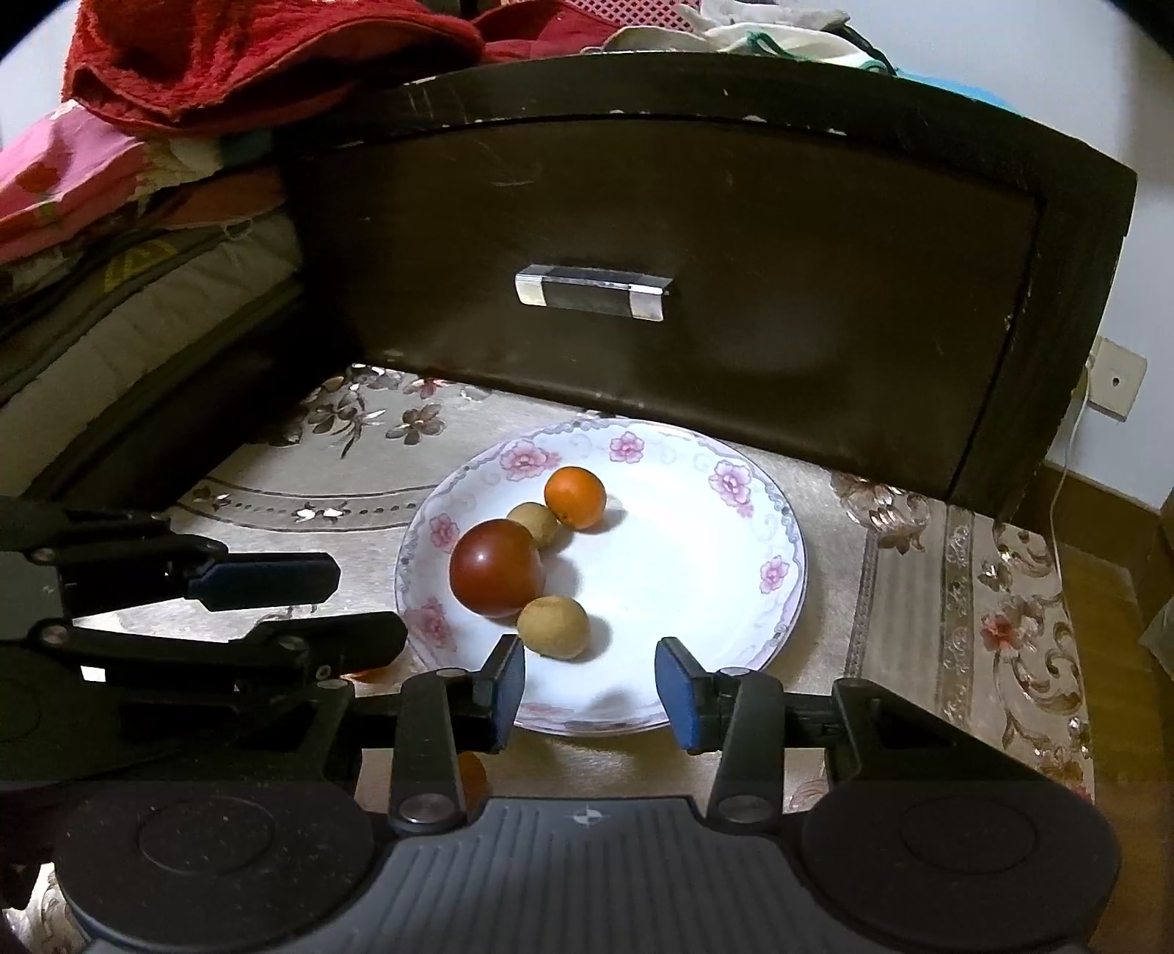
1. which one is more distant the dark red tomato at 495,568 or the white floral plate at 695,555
the white floral plate
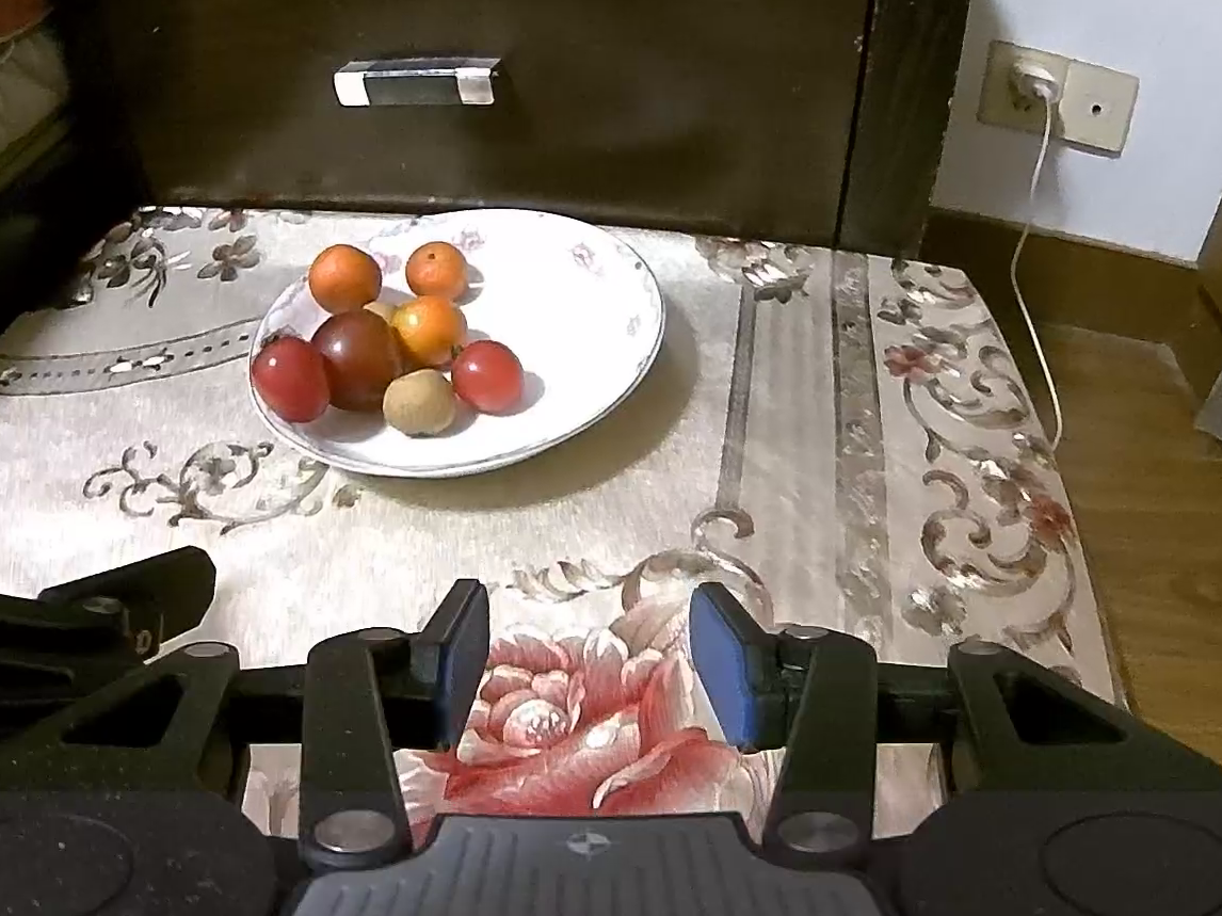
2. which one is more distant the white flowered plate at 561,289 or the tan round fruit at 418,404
the white flowered plate
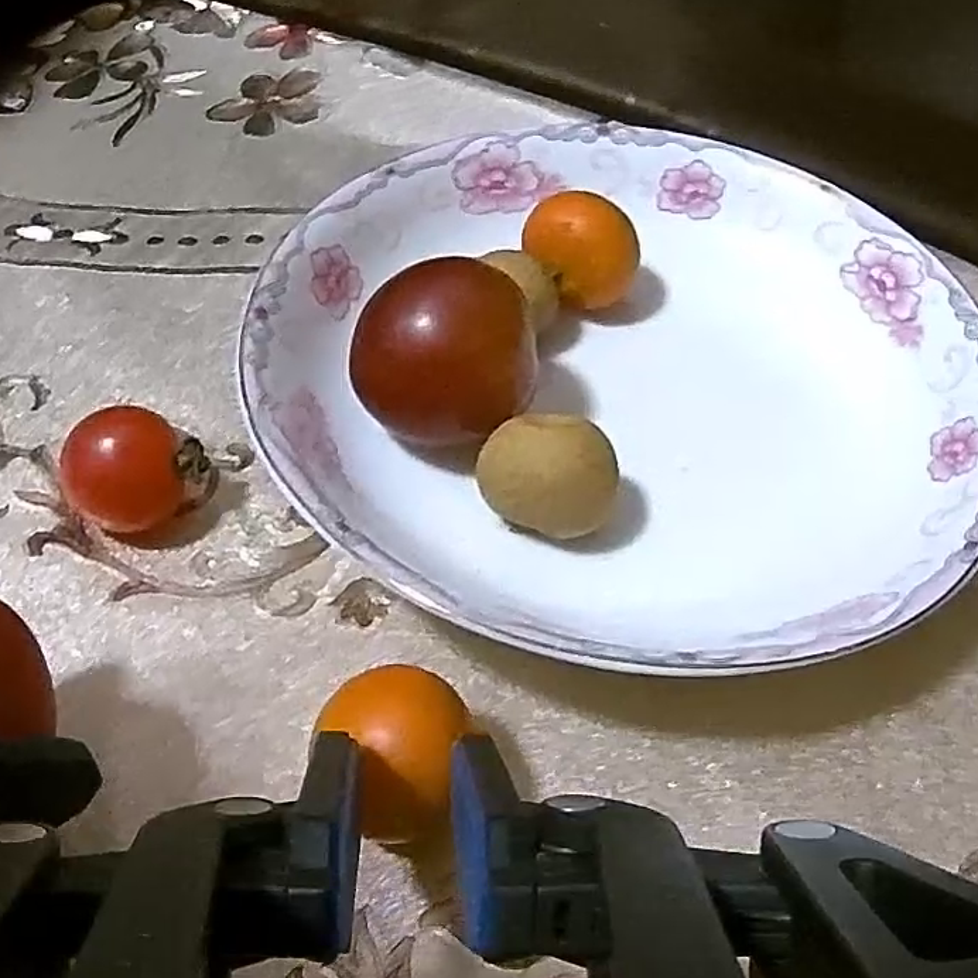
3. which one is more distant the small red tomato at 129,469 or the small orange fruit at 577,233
the small orange fruit
